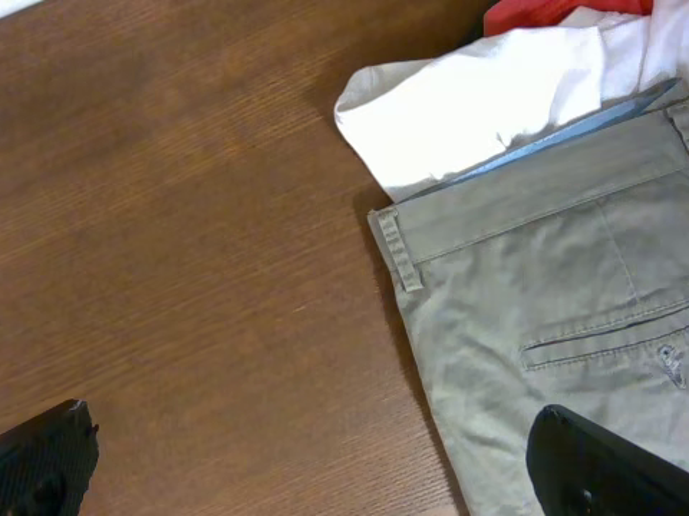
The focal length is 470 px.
How far into the scene is the spot at (536, 338), counting from the camera? Reply in plain English. -> 28.0 cm from the camera.
Range to the spot at (439, 220)? Reply in plain English. -> Roughly 28.7 cm from the viewpoint.
I'm checking: the spot at (294, 248) further than 20 cm from the camera? Yes or no? -> yes
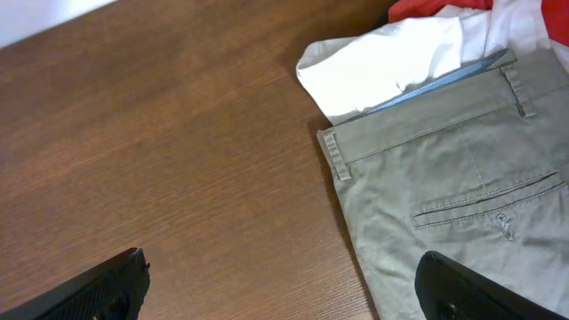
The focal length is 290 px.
How far into the scene is the spot at (216, 305), counting from the camera? Reply in plain English. -> 29.0 cm from the camera.
Range to the spot at (69, 74)? Reply in plain English. -> Roughly 30.6 cm from the viewpoint.
I'm checking: the spot at (295, 276) further than 60 cm from the camera? Yes or no? -> no
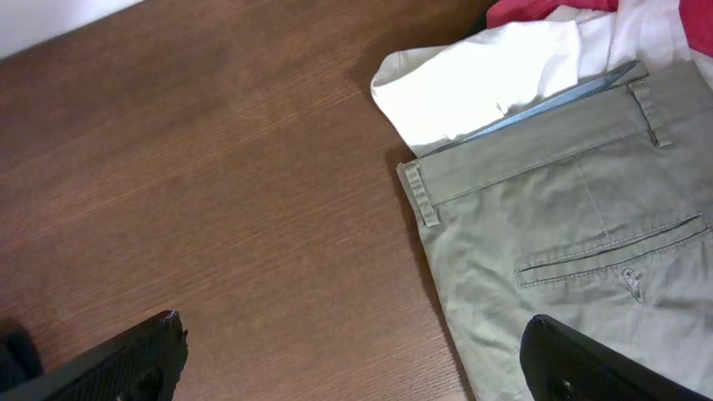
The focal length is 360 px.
How far into the scene is the spot at (514, 368), counting from the camera? Reply in plain English. -> 26.9 cm from the camera.
Range to the spot at (523, 294)? Reply in plain English. -> Roughly 27.0 cm from the viewpoint.
I'm checking: the spot at (313, 351) further than 18 cm from the camera? Yes or no? -> yes
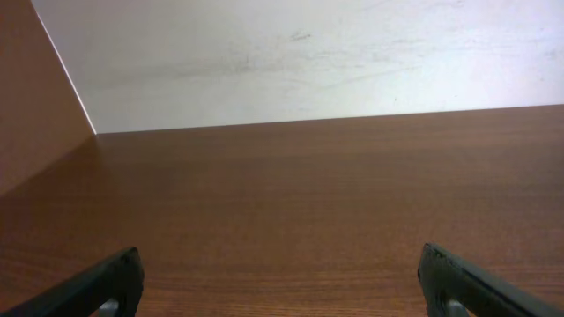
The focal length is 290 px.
How far into the scene is the spot at (361, 202), counting from the camera? Reply in plain English. -> 38.1 cm from the camera.
Range to the spot at (460, 219)? Reply in plain English. -> Roughly 33.4 cm from the viewpoint.
I'm checking: the spot at (486, 100) further than 30 cm from the camera? Yes or no? -> yes
